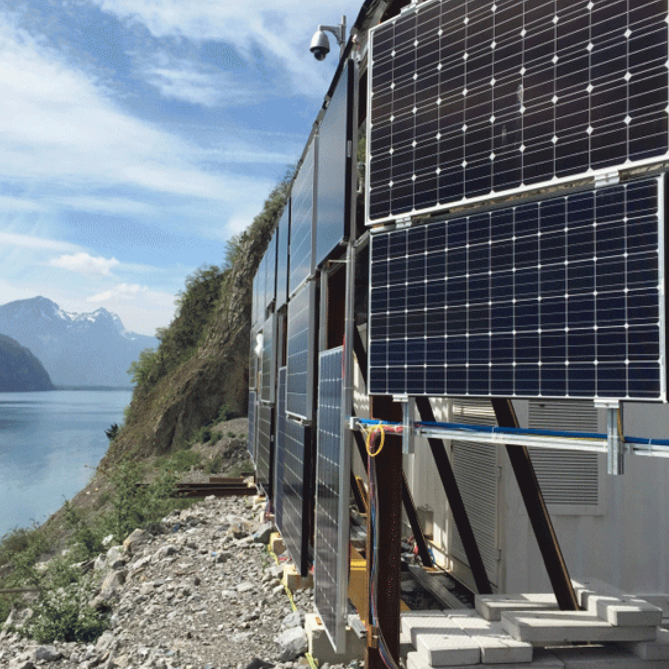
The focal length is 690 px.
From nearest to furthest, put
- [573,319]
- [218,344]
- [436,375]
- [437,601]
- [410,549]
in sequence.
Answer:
[573,319] < [436,375] < [437,601] < [410,549] < [218,344]

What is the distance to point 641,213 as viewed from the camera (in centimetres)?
367

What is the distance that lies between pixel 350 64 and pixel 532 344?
335 centimetres

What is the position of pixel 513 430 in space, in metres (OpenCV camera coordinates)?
(1.14, 0.61, 4.42)

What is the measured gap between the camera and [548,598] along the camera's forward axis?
18.5 feet

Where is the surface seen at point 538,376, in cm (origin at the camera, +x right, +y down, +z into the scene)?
(121, 25, 409)

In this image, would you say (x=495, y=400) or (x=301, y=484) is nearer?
(x=495, y=400)

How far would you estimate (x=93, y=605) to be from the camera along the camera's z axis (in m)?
10.4

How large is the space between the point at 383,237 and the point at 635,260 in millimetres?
2058

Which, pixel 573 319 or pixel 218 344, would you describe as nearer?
pixel 573 319

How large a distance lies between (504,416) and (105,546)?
11.9m

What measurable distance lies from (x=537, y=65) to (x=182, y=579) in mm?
8555

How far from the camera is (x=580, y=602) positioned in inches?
216

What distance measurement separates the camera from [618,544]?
791cm

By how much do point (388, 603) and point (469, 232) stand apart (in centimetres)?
282

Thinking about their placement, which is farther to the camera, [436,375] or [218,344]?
[218,344]

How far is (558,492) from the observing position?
7.85m

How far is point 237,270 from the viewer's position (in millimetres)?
38335

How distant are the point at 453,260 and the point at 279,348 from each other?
7.33m

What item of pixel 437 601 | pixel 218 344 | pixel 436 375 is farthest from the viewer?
pixel 218 344

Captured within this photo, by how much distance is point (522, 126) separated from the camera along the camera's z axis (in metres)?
4.35

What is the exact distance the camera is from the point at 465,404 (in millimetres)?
8679

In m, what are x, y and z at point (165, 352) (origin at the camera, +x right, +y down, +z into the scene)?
(-10.48, 1.13, 43.38)
